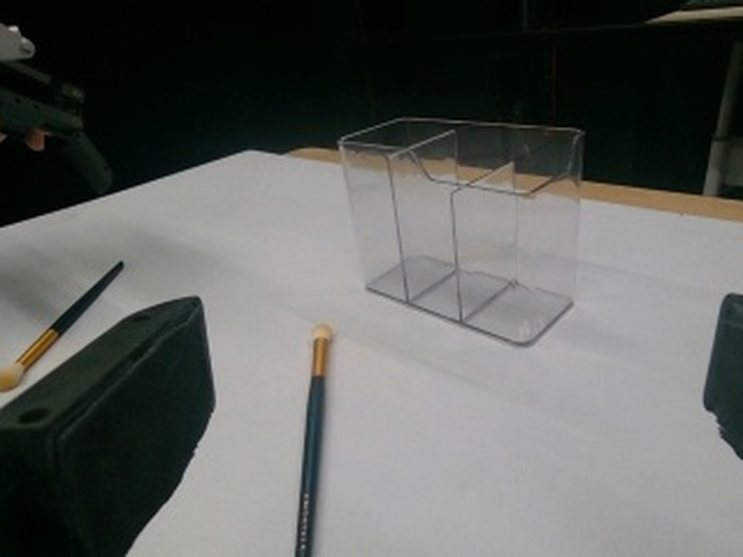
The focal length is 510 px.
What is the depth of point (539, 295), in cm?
26.6
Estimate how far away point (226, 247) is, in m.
0.43
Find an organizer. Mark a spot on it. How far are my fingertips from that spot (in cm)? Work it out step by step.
Where the fingertips would meet: pixel (450, 307), depth ~ 11.2 cm
Organizer: pixel (465, 219), depth ~ 25.4 cm
Forward = object depth - fingertip depth = 25.4 - 11.2 = 14.2 cm
Right of the fingertips ~ 1.9 cm
Down from the fingertips ~ -3.6 cm
Total distance = sqrt(forward**2 + right**2 + down**2) = sqrt(14.2**2 + 1.9**2 + (-3.6)**2) = 14.8 cm
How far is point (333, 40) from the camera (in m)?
1.44
